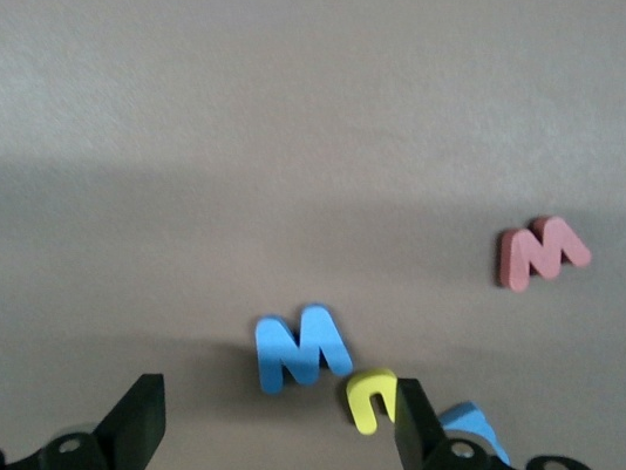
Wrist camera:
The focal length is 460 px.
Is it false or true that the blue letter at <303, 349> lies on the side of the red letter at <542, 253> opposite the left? false
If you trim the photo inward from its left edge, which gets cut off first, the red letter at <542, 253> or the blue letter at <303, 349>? the blue letter
